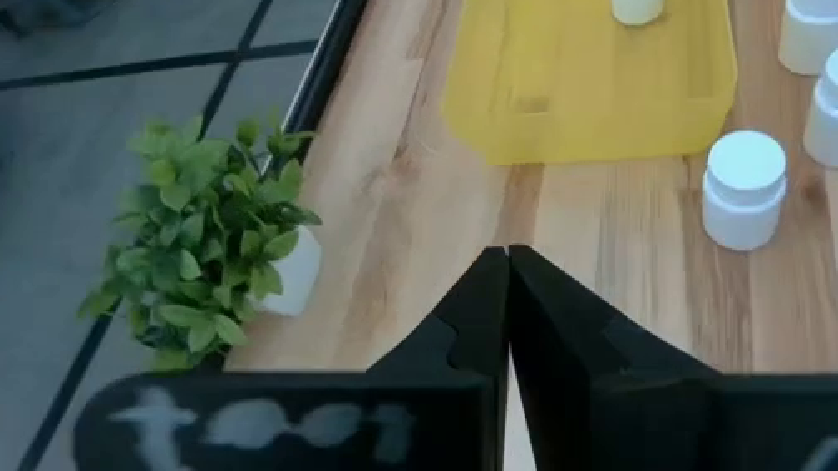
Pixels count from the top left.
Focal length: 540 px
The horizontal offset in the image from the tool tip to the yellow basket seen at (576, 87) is 7.8 centimeters right.
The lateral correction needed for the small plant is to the left.
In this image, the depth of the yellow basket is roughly 42.4 centimeters.
